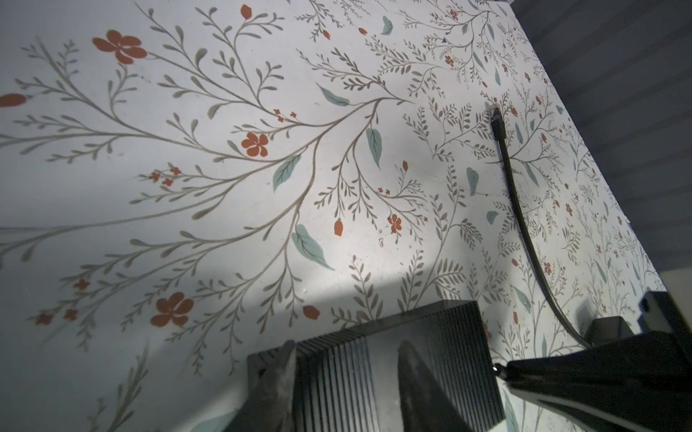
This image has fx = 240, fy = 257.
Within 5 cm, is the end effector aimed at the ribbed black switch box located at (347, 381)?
Yes
